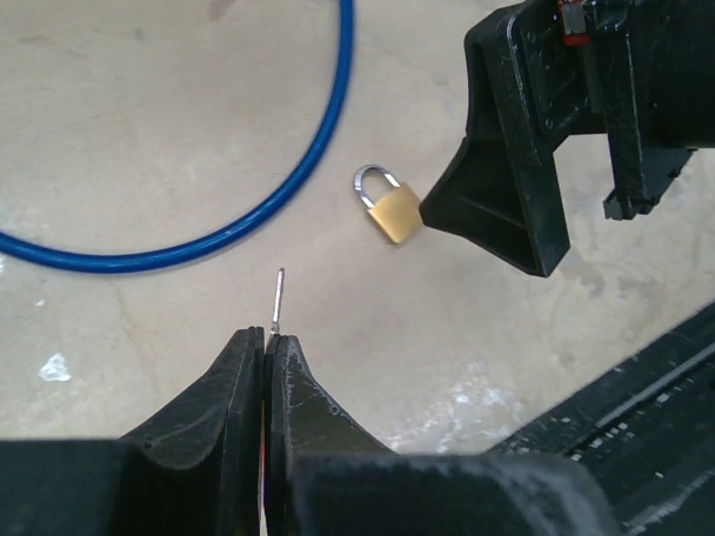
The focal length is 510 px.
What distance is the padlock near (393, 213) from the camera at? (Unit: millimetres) about 360 millimetres
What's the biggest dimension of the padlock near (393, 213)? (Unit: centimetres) about 6.1 centimetres
